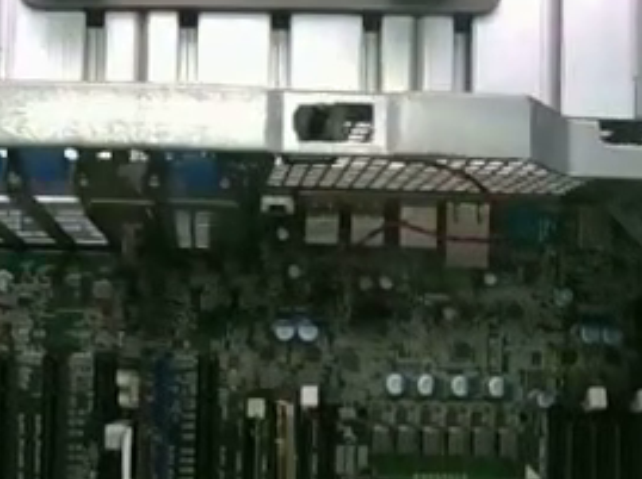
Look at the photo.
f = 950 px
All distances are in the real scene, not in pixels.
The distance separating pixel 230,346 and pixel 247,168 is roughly 0.106 meters.
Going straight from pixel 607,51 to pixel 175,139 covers 0.263 meters.
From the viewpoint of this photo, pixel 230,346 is 0.380 meters away.
